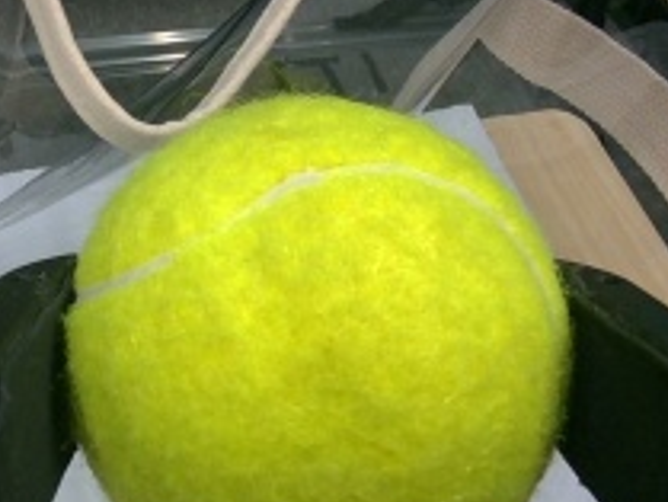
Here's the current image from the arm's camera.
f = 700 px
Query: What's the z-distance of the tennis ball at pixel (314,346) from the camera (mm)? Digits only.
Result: 71
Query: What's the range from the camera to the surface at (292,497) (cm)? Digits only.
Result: 7.4
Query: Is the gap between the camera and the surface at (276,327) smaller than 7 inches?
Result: Yes.
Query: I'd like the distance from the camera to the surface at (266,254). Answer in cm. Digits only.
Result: 7.3
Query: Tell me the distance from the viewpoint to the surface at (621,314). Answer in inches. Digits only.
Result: 3.4
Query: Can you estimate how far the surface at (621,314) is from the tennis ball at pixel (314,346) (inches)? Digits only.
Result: 1.6
